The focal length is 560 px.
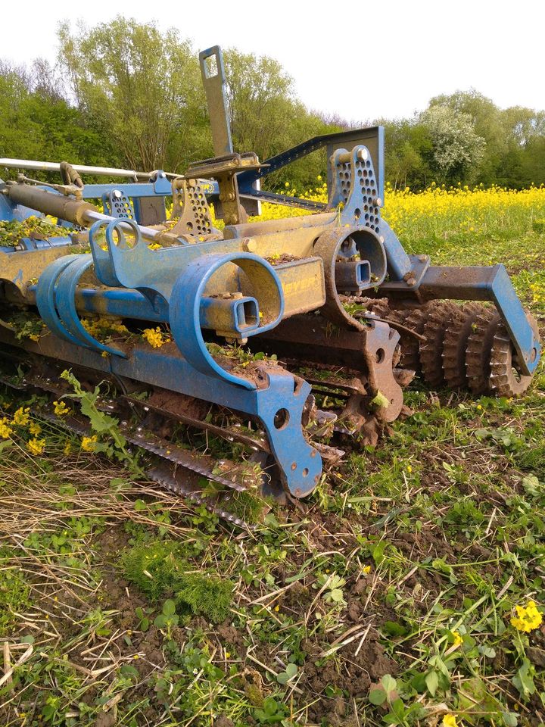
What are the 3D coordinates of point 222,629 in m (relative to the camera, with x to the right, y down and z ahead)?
(-0.20, 1.06, 2.23)

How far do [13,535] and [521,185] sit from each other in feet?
133

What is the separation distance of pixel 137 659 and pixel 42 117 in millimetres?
26716

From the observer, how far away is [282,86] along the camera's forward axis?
28.3m

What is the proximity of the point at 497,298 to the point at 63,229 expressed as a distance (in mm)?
3504

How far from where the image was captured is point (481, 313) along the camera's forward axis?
13.4ft

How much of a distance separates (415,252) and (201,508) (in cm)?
934

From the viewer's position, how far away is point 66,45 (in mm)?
28000

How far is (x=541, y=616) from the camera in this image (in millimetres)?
2146

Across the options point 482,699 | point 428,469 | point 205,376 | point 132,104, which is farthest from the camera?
point 132,104

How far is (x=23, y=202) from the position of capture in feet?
15.6

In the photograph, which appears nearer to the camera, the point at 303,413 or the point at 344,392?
the point at 303,413

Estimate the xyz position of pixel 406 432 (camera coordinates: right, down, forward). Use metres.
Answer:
(0.89, 0.46, 3.73)

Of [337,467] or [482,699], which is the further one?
[337,467]

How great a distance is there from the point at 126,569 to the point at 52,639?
40cm

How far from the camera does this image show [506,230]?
12.7 metres

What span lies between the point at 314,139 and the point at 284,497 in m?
2.34

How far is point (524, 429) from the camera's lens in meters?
3.62

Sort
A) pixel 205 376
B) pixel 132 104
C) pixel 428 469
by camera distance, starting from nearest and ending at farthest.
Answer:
pixel 205 376, pixel 428 469, pixel 132 104

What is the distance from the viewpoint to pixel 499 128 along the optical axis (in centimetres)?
3912

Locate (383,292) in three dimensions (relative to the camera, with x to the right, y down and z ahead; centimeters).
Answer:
(80, -51, 404)

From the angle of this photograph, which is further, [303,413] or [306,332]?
[306,332]

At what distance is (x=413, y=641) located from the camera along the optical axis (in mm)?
2139
